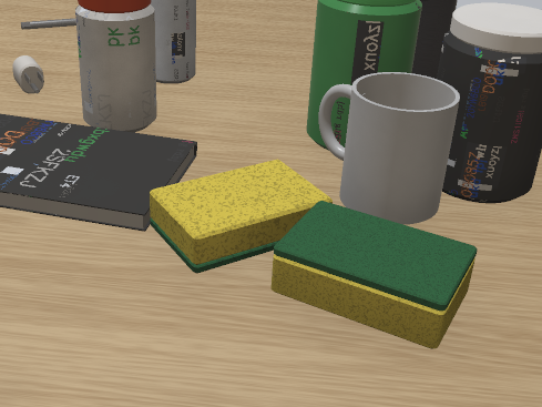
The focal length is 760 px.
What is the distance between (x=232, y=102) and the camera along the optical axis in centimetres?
75.9

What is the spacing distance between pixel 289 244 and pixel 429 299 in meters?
0.092

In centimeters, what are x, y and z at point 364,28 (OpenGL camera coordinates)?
(7.3, 13.8, -60.7)

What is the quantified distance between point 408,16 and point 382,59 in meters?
0.038

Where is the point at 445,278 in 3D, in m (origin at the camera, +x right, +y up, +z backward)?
(0.102, -0.044, -0.454)

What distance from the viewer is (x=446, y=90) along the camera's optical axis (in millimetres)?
575

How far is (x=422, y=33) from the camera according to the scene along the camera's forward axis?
0.701 metres

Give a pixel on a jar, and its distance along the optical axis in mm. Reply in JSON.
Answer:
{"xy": [500, 97], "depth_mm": 559}

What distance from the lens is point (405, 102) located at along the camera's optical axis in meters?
0.602

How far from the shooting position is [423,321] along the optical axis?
443 millimetres

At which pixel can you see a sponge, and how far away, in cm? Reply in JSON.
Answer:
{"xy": [231, 213], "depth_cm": 51.6}

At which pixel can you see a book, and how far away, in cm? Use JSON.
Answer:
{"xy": [59, 170], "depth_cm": 58.7}

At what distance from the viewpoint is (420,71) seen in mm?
717

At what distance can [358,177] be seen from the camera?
1.865 feet

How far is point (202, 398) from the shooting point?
0.405m
